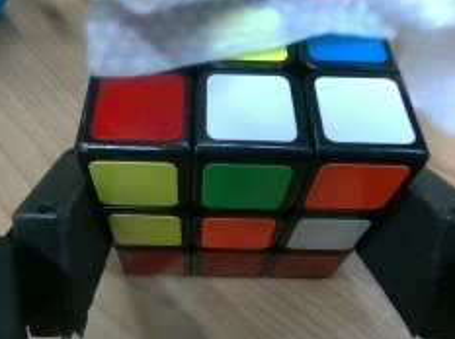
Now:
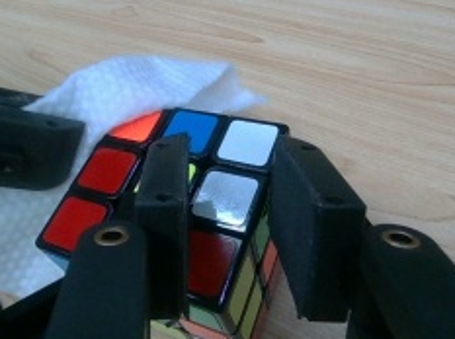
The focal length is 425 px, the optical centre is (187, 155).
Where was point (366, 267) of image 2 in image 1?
on the gripper
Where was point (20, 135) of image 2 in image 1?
moved
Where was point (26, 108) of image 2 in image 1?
moved
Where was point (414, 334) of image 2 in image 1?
on the gripper
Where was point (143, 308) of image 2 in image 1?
on the gripper
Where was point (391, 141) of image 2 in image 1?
out of view
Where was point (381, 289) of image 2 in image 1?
on the gripper
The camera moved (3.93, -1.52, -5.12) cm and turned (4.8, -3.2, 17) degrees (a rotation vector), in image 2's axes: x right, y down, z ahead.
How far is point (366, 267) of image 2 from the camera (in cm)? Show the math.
Match in image 1: it moves with the camera, so can't triangulate
Depth ≈ 6.8 cm
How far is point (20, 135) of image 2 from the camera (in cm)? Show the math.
Match in image 1: it moved, so can't triangulate
Depth ≈ 12.2 cm
